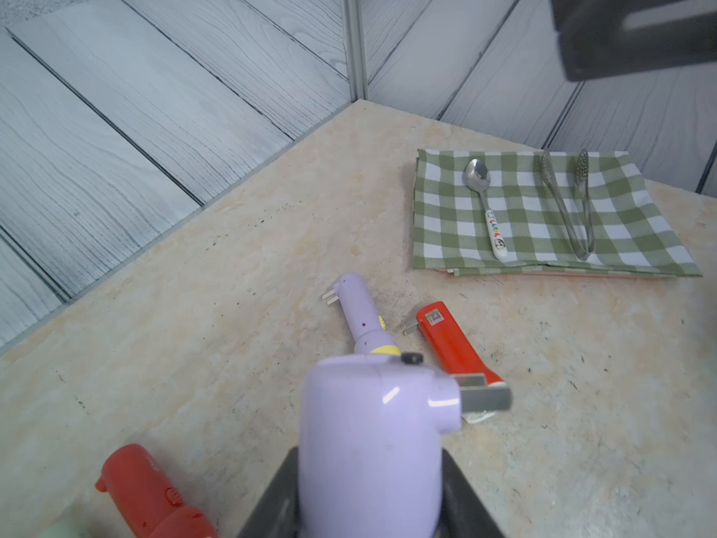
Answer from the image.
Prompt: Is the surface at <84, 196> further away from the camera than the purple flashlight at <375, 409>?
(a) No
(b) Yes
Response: b

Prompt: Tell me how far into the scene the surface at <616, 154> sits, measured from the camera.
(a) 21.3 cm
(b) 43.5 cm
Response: b

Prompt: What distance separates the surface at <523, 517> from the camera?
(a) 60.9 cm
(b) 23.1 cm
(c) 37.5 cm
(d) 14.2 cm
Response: b

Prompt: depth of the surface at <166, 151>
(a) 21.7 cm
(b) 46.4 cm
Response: b

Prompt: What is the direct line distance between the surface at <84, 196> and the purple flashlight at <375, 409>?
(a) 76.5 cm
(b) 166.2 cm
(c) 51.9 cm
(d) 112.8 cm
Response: c

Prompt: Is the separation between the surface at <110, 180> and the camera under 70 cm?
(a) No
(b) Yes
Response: b

